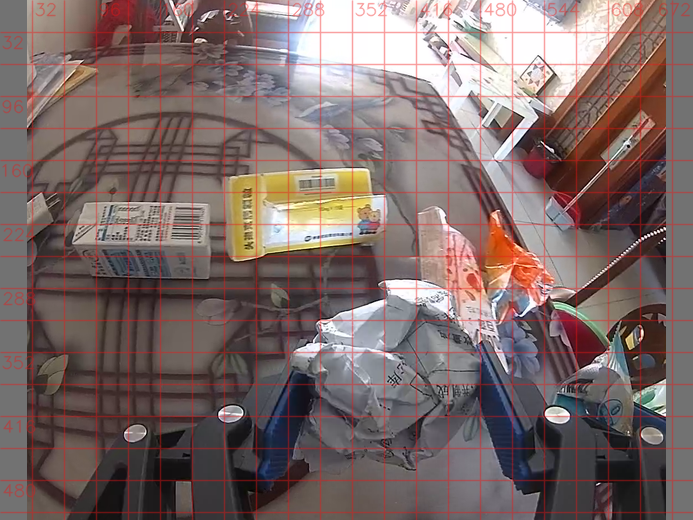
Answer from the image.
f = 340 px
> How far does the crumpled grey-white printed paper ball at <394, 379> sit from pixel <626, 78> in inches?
About 102.9 inches apart.
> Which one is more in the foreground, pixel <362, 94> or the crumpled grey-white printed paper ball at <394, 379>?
The crumpled grey-white printed paper ball at <394, 379>, I think.
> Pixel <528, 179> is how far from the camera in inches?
I'd say 83.7 inches.
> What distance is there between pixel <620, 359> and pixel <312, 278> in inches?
9.5 inches or so.
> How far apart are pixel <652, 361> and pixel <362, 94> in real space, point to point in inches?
Best guess: 29.4 inches.
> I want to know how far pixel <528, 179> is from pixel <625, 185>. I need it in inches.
They're about 28.1 inches apart.
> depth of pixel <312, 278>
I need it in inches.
It's 11.7 inches away.
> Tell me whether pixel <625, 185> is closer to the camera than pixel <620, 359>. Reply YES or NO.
NO.
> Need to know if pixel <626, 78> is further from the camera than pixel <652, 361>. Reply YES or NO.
YES.
